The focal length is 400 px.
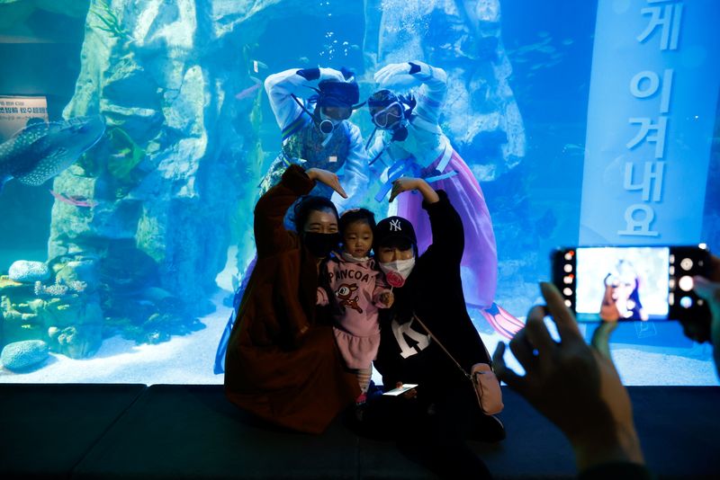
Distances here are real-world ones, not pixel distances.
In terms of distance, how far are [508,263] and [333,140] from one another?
24.0ft

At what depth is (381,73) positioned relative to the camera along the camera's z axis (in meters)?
4.54

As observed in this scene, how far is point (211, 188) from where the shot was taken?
892 cm

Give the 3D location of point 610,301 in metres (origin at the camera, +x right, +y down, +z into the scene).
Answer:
(0.48, 0.12, 0.77)

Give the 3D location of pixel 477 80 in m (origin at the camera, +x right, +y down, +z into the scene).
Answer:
(2.61, -3.54, 8.91)

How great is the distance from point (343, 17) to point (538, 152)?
8.44m

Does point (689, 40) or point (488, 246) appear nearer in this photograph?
point (488, 246)

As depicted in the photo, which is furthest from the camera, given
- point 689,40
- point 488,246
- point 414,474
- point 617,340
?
point 617,340

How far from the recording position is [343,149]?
411cm

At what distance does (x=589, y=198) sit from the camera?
5.98m

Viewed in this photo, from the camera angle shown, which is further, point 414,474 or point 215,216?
point 215,216

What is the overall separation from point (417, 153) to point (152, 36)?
674 cm

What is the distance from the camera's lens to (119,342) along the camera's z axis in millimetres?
8477

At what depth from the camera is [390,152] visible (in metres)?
4.49

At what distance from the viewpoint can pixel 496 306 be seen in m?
5.72

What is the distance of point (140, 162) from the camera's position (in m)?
8.27

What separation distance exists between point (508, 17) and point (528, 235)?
25.8 feet

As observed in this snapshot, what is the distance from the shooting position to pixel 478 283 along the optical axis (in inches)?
178

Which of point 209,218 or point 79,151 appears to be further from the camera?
point 209,218

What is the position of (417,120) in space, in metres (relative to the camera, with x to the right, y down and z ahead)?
(0.58, -1.23, 4.11)

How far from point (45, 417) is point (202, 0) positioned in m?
8.49

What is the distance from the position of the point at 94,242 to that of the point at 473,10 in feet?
29.9

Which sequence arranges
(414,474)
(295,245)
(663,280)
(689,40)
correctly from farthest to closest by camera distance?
(689,40) > (295,245) > (414,474) > (663,280)
